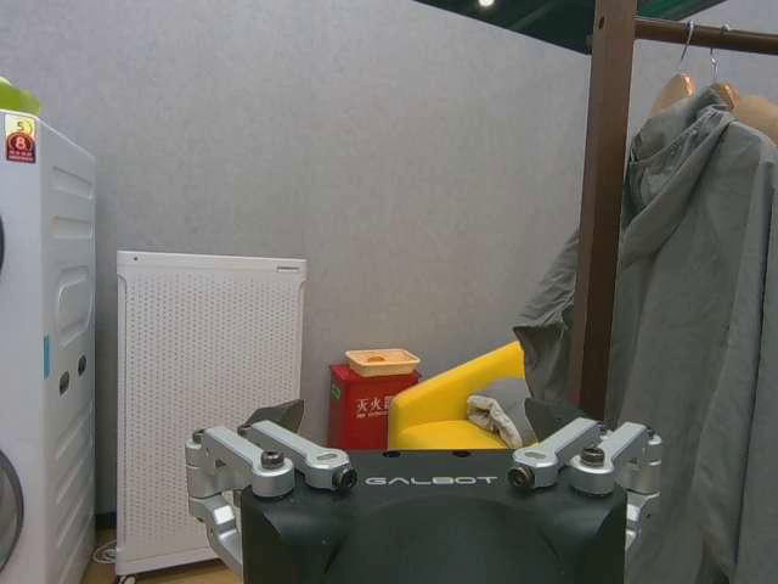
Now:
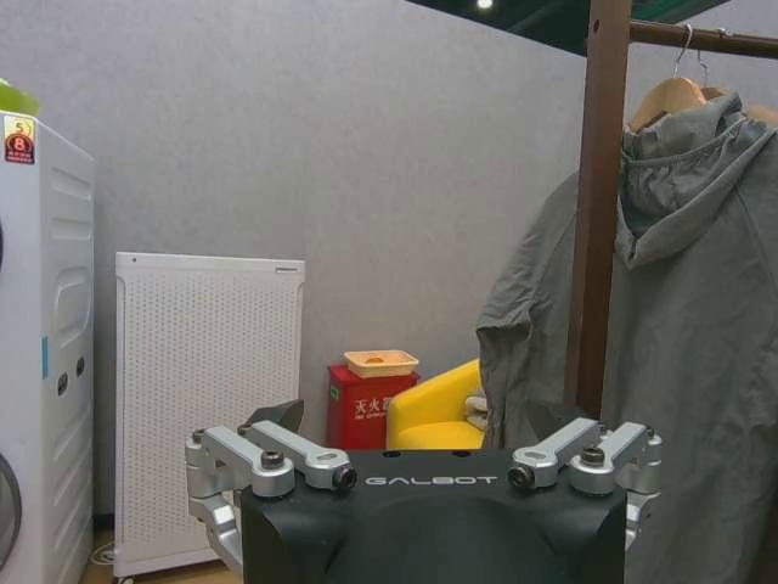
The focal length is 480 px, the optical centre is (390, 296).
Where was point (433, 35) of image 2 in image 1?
[434, 34]
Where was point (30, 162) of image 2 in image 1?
[32, 161]
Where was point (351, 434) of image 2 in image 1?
[352, 434]
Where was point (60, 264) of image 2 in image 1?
[61, 263]
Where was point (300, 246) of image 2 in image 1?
[302, 245]
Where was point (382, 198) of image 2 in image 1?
[383, 197]
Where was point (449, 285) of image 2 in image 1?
[450, 284]
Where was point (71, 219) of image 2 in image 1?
[72, 218]
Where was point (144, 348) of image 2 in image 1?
[145, 347]
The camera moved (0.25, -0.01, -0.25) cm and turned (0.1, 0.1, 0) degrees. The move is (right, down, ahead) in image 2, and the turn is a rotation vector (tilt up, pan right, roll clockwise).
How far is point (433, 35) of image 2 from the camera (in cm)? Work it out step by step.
In image 1: (434, 34)
Lens distortion: small
With the camera's turn undone = (434, 34) rotated by (-0.1, -0.1, 0) degrees = (433, 35)
Disparity in x = 433 - 433 = 0 px, too small to triangulate
Depth by eye ≈ 215.9 cm
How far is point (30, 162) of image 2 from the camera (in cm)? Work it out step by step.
In image 1: (32, 161)
Lens distortion: small
With the camera's turn undone = (32, 161) rotated by (-0.1, -0.1, 0) degrees = (31, 162)
Disparity in x = 31 - 30 = 1 px, too small to triangulate
Depth by eye ≈ 104.0 cm
